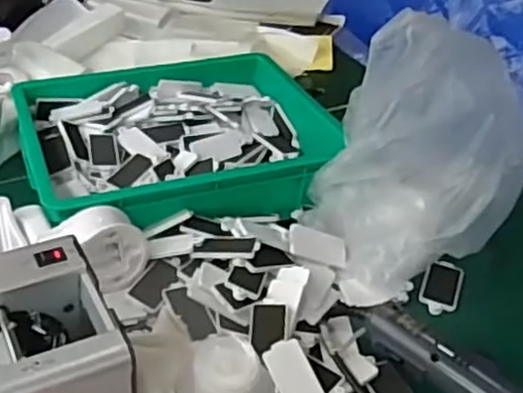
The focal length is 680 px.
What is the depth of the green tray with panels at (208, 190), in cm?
77.5
